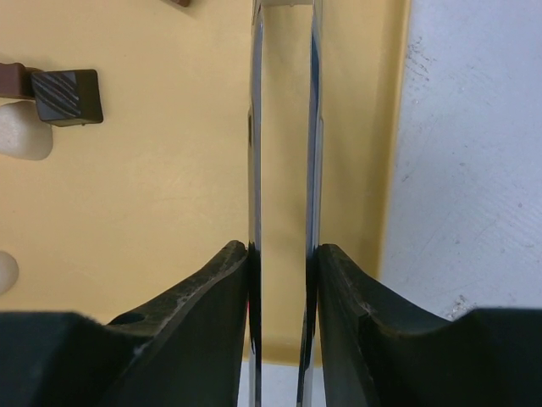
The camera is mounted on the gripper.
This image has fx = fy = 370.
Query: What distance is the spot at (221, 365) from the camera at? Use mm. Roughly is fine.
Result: Estimated at 83 millimeters.
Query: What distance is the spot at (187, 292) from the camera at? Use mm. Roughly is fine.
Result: Estimated at 91 millimeters.
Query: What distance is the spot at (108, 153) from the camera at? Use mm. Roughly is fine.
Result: Estimated at 199 millimeters.
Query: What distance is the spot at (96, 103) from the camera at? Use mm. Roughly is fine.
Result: Estimated at 190 millimeters.
